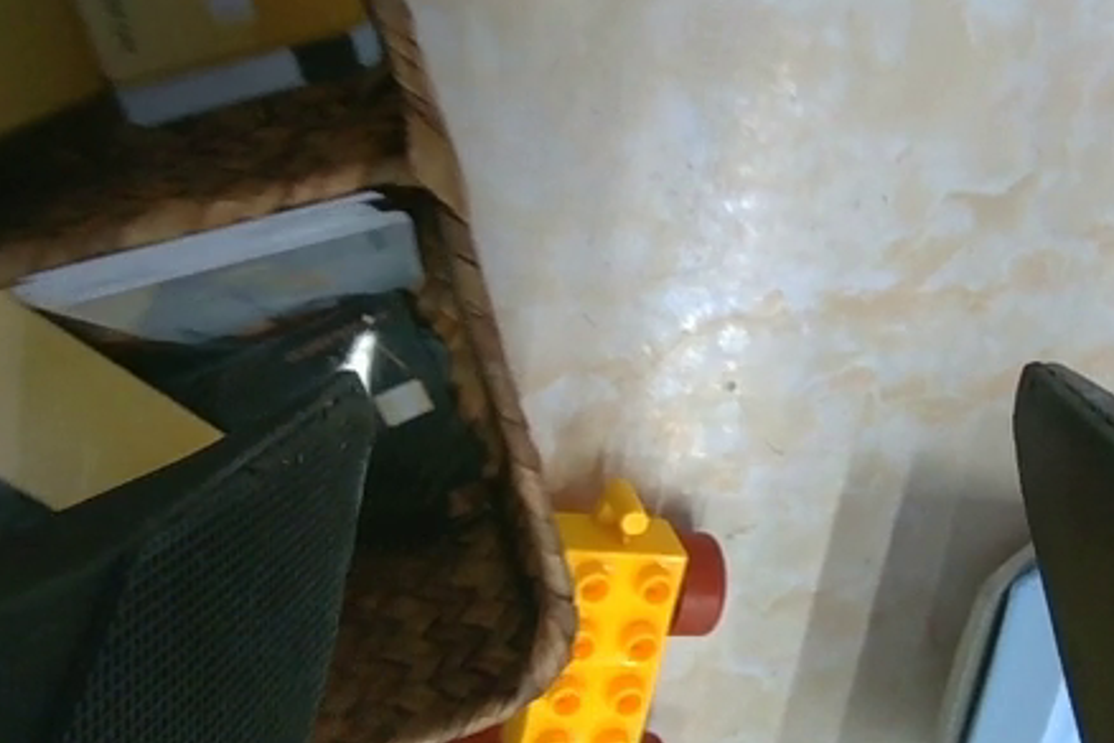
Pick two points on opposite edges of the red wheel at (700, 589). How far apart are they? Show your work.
True size ≈ 2.6 cm
Endpoints: (695, 634), (708, 536)
Apparent size = √((708 - 695)² + (634 - 536)²) = 99 px
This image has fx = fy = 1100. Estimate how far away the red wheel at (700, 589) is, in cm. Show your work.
Distance from the camera = focal length × true size / apparent size = 1100 × 2.6 / 99 = 28.9 cm
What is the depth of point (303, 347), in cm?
25.6
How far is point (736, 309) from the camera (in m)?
0.291
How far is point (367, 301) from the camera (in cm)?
25.8
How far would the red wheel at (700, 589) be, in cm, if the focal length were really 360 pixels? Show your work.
Distance from the camera = focal length × true size / apparent size = 360 × 2.6 / 99 = 9.5 cm
